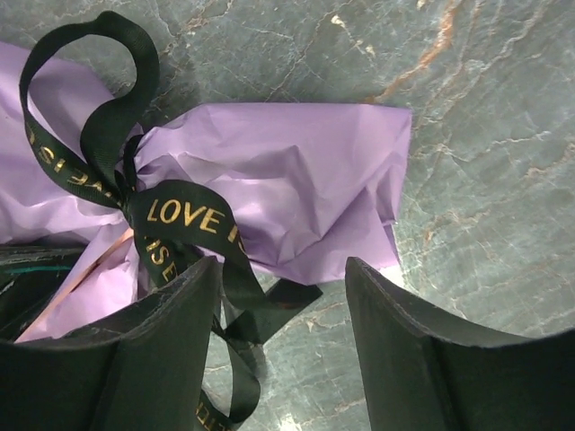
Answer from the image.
To back away from the black ribbon @ (176, 215), should the gripper move toward the right or left side of the image?
Right
Measured horizontally, which side edge of the photo is a shorter distance from the black ribbon @ (176, 215): right or left?
Left
